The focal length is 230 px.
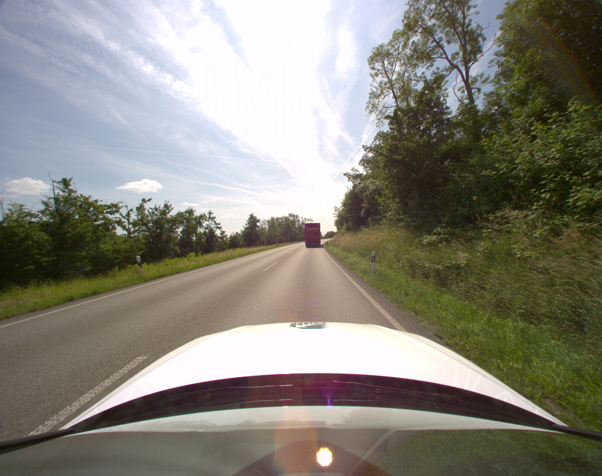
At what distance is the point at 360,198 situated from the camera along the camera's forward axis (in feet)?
102

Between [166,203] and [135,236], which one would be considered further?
[166,203]

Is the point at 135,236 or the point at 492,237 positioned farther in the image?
the point at 135,236

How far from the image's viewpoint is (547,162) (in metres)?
6.42

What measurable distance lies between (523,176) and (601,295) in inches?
216

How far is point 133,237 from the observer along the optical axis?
1037 inches

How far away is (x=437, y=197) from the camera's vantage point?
39.6 feet

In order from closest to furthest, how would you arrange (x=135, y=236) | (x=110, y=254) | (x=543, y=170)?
(x=543, y=170) < (x=110, y=254) < (x=135, y=236)

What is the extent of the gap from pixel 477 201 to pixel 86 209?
31.0m

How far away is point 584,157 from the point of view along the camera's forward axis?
5.70 meters

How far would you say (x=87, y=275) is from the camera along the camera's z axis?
20.2 meters

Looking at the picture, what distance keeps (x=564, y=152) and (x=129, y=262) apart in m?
30.9

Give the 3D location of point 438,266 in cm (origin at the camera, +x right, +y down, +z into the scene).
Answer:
(423, 95, 714)

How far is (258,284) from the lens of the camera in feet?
25.1

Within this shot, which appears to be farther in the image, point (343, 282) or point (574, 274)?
point (343, 282)

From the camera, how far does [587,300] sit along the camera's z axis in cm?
363

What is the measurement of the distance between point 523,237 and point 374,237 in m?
12.8

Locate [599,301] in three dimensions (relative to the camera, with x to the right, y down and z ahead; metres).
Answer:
(4.11, 0.90, 3.14)

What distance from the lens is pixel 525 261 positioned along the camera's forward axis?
5108 mm

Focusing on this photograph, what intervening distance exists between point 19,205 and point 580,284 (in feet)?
89.9

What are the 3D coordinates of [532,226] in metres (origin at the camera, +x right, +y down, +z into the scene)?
(5.82, -0.27, 5.76)

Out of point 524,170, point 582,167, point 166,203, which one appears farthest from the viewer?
point 166,203

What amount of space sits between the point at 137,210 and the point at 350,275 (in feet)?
100
